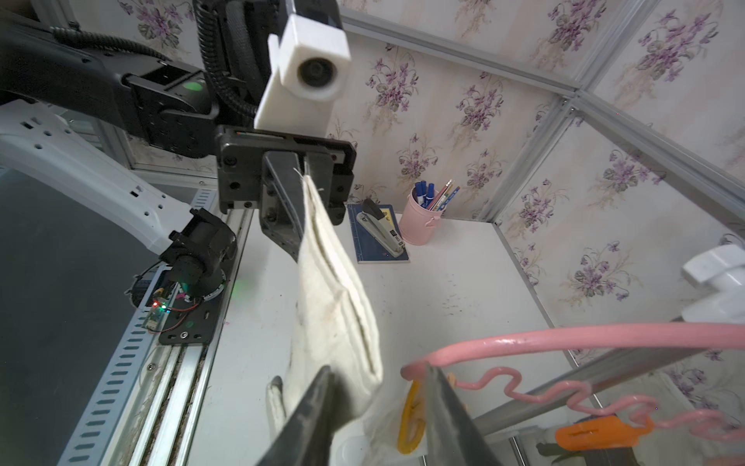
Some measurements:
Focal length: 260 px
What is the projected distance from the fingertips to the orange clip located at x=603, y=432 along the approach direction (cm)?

6.2 cm

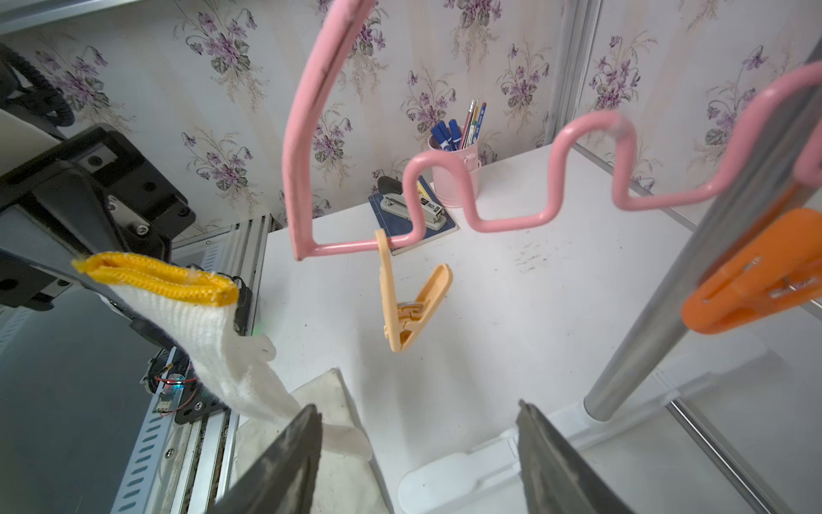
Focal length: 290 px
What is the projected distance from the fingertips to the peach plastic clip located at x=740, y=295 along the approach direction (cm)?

3.4 cm

